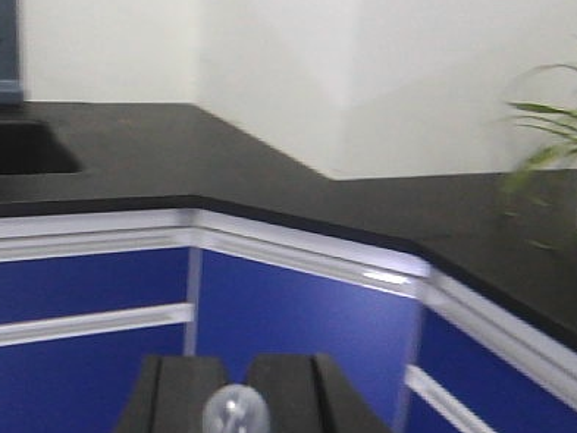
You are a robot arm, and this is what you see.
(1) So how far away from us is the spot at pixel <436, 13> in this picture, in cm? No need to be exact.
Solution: 132cm.
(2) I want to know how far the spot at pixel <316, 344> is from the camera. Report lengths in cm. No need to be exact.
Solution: 116cm.
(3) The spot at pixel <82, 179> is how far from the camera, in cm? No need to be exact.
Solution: 117cm.
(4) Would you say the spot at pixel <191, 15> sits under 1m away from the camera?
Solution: Nope.
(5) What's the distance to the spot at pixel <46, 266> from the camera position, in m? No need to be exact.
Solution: 1.10m.
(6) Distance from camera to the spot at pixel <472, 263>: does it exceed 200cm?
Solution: Nope.
